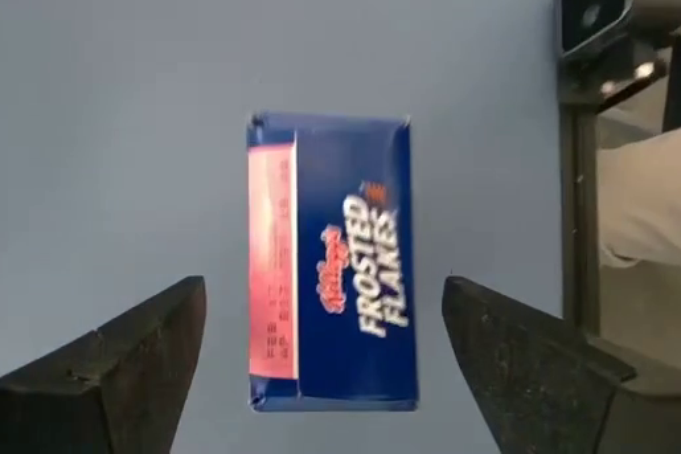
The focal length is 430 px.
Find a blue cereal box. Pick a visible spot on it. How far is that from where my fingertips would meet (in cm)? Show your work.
Where the fingertips would meet: at (326, 294), depth ≈ 11.0 cm
Blue cereal box: at (329, 262), depth ≈ 9.8 cm
Ahead = object depth - fingertip depth = 9.8 - 11.0 = -1.2 cm
Right of the fingertips ≈ 0.0 cm
Down from the fingertips ≈ -0.9 cm
Total distance = √(ahead² + right² + down²) = √((-1.2)² + 0.0² + (-0.9)²) = 1.5 cm
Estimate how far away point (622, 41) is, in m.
0.185
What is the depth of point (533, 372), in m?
0.073
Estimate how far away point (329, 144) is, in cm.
10.2
